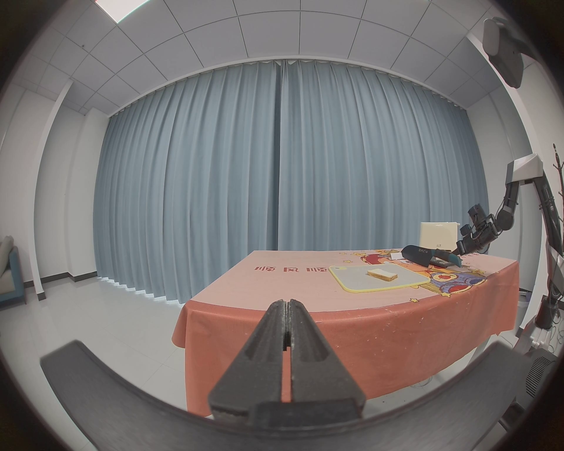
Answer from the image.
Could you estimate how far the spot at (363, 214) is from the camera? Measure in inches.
approx. 49.7 in
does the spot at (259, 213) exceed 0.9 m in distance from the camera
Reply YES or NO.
YES
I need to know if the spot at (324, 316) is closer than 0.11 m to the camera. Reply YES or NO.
NO
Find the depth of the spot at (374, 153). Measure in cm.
approx. 124.7 cm
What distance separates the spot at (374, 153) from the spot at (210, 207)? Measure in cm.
approx. 163.6 cm
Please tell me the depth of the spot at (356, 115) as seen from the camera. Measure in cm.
approx. 126.2 cm
